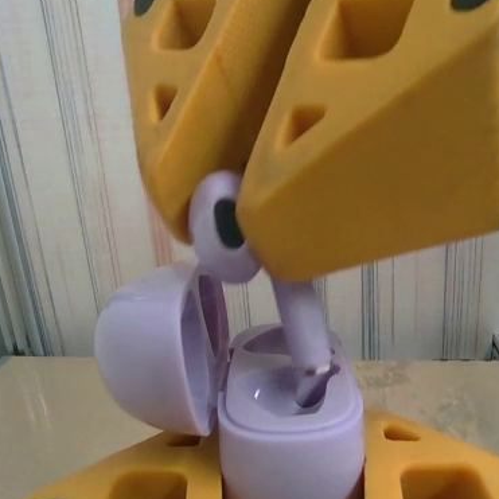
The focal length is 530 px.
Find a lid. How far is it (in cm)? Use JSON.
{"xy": [162, 330], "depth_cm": 6.6}
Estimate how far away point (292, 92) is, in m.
0.07
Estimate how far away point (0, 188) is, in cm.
76.2
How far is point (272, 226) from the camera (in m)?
0.06
